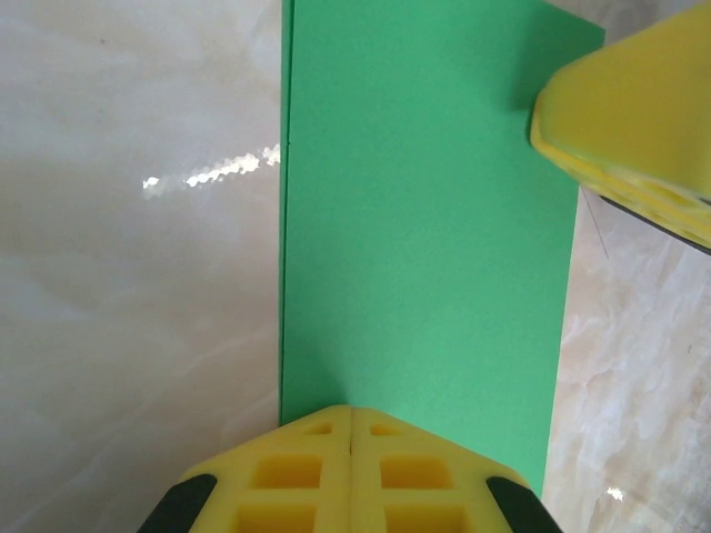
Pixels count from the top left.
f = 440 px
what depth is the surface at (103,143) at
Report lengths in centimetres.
It's 6.0 cm away.
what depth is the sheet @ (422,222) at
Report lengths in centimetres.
It's 9.7 cm away.
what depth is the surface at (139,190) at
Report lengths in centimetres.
It's 6.3 cm away.
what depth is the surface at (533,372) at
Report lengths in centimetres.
It's 13.5 cm away.
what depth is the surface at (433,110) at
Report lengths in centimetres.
It's 9.3 cm away.
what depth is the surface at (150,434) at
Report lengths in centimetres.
It's 7.1 cm away.
